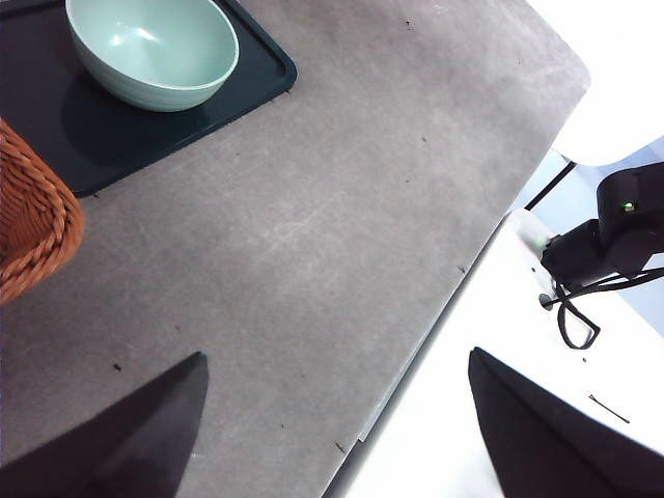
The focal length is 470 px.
- jaw alignment to the dark tray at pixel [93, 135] (inches): 7 left, 1 up
- the pale green bowl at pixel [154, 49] left-right offset from the jaws (inches): 6 left
- remaining stroke from the jaw tips to the pale green bowl (inches): 13
